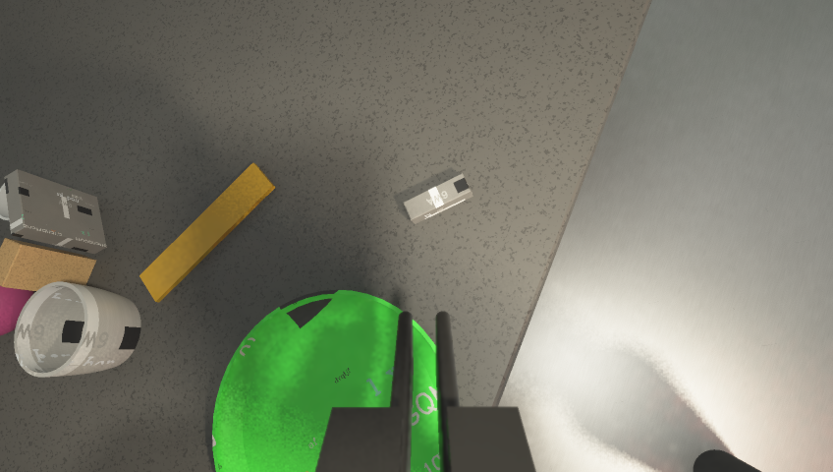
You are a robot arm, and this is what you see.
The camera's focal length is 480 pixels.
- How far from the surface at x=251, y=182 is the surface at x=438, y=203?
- 17.7 cm
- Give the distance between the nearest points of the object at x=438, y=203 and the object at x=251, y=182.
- 12.6 cm
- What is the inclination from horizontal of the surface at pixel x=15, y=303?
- 89 degrees
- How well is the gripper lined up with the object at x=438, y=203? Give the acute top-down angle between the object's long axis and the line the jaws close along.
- 22 degrees
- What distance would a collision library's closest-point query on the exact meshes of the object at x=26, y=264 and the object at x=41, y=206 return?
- 0.5 cm
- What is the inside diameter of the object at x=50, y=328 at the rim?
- 6.9 cm
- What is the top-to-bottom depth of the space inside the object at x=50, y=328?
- 5.4 cm
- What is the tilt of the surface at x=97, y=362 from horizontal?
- 86 degrees
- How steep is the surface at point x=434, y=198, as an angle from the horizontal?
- 0 degrees
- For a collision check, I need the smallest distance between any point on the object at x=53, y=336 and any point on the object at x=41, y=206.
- 4.4 cm
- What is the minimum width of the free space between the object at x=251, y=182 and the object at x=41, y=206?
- 5.6 cm
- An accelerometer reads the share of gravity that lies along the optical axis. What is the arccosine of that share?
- 21 degrees
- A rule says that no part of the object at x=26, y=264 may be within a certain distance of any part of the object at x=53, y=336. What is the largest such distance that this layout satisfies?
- 1.6 cm
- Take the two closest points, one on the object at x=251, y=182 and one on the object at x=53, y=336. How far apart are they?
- 1.9 cm
